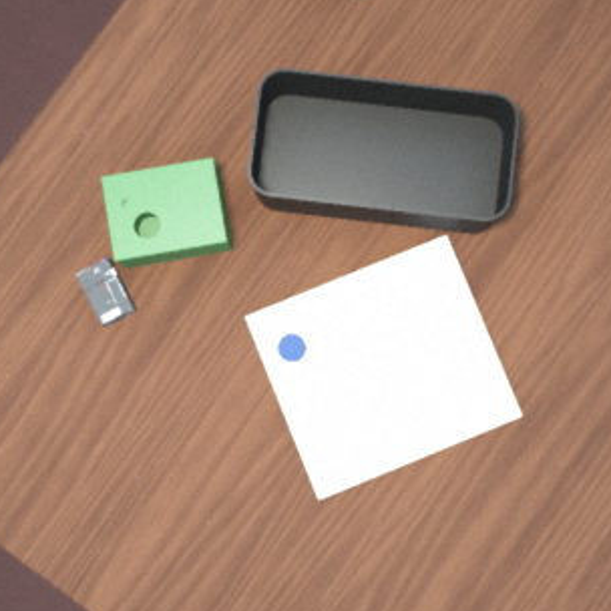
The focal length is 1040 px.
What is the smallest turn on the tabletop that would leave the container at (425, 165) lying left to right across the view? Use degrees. 7 degrees.
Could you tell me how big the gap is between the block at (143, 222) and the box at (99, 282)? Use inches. 0.4 inches.
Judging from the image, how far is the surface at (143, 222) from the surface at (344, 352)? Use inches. 8.4 inches.
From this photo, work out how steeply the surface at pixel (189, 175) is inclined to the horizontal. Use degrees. 0 degrees.
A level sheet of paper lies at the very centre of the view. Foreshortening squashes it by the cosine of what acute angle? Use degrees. 5 degrees.
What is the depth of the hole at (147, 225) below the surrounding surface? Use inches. 0.9 inches.
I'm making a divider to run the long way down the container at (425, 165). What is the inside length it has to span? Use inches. 8.7 inches.
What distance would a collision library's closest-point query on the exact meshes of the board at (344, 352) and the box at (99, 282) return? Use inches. 3.9 inches.
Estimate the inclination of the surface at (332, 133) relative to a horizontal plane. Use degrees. 0 degrees.
